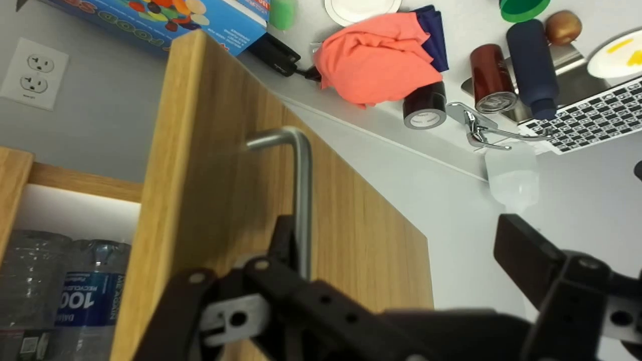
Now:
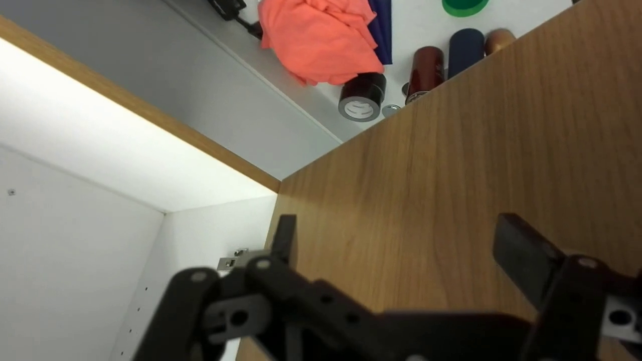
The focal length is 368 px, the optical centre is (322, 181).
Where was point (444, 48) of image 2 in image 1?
[502, 42]
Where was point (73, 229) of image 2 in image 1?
hidden
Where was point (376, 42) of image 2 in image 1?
[431, 56]
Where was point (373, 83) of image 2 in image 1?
[433, 91]
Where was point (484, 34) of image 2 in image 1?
[542, 20]
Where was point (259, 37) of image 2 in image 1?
[317, 80]
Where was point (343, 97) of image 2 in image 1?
[407, 112]
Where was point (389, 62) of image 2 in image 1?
[446, 68]
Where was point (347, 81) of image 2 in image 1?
[407, 96]
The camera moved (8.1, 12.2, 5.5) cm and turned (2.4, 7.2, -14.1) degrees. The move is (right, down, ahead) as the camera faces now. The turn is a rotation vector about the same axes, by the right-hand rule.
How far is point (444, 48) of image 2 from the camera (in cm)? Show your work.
Same point in image 1: (502, 42)
Lens distortion: small
Corrected for the turn = (502, 42) rotated by (-2.4, -7.2, 14.1) degrees = (471, 105)
Shift in y = 105 - 48 = 57 px
Pixels from centre = 105 - 181 = -76 px
Depth = (focal length · move down - pixels from centre · move ahead) / shift = (368 · 12.2 - (-76) · 5.5) / 57 = (4489.6 - (-418)) / 57 = 4907.6 / 57 = 86.1 cm
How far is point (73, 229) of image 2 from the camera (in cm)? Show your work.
Same point in image 1: hidden, so can't triangulate
Depth by eye ≈ 53.3 cm
